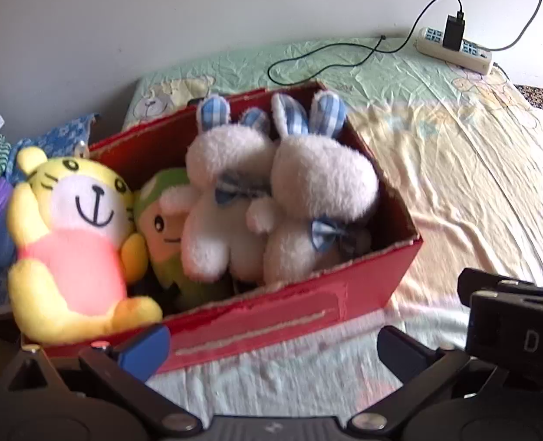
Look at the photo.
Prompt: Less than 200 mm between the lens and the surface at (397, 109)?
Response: no

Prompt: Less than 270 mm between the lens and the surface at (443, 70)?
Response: no

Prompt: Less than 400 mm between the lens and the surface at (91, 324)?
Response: yes

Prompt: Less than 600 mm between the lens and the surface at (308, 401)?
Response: yes

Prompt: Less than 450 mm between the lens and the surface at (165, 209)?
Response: yes

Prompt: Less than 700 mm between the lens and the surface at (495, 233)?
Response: yes

